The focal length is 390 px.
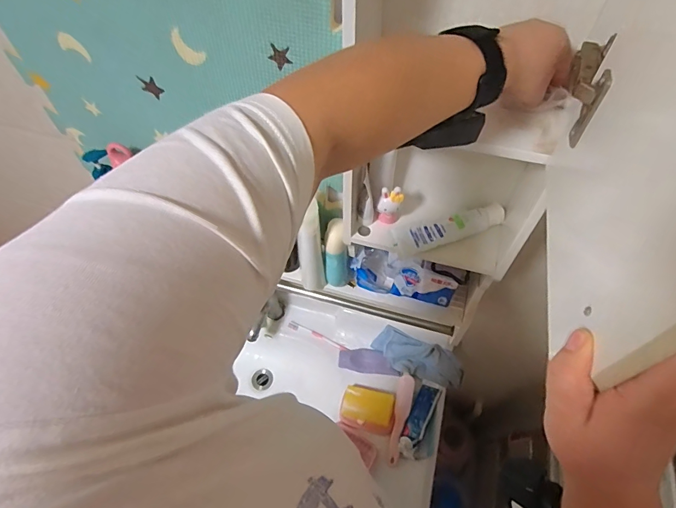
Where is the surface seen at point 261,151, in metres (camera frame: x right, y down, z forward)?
(-0.038, -0.051, 0.194)

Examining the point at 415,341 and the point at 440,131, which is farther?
the point at 415,341

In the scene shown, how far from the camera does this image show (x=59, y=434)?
0.115 meters

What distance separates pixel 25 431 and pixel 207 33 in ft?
1.580

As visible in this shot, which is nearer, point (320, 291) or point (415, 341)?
point (320, 291)

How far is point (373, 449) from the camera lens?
0.888 meters

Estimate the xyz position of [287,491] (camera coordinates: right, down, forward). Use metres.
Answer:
(-0.026, 0.122, 0.203)

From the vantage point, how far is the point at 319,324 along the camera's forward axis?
1074 millimetres

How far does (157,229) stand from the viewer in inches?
6.04

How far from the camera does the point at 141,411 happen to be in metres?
0.135

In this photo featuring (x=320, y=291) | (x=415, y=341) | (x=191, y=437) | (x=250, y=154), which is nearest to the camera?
(x=191, y=437)

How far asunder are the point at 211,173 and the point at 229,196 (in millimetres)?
13

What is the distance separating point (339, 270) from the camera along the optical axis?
716 millimetres

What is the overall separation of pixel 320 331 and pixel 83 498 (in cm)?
96.8

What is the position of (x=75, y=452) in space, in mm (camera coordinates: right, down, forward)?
(-78, 59, 118)

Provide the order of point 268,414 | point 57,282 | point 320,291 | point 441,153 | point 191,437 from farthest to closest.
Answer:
point 320,291 → point 441,153 → point 268,414 → point 191,437 → point 57,282

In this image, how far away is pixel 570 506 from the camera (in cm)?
25.2

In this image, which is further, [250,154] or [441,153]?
[441,153]

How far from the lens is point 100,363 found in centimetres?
12.5

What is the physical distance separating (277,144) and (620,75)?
1.277 ft

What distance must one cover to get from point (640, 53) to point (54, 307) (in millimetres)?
502

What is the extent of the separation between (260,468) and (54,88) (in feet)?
2.444

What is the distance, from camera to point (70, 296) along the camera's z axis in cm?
12.7
